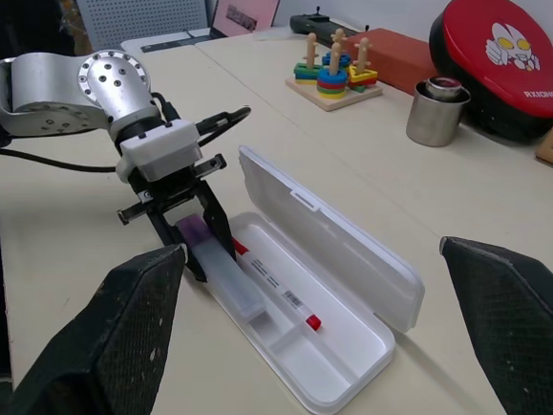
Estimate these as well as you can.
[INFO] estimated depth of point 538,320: 0.065 m
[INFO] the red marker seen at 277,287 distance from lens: 0.337 m
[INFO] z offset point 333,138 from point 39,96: 0.271 m
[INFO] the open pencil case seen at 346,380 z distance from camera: 0.277 m
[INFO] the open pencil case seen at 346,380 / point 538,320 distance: 0.239 m
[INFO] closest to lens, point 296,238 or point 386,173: Point 296,238
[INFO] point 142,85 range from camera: 0.308 m
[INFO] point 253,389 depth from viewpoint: 0.276 m
